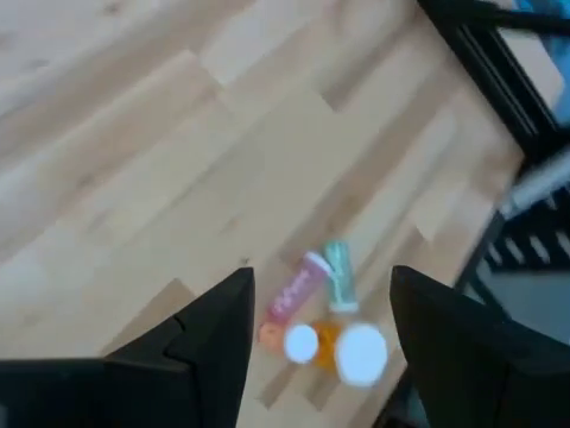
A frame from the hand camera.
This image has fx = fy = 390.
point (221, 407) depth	2.8 inches
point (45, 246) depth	10.5 inches
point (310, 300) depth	13.7 inches
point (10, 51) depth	10.8 inches
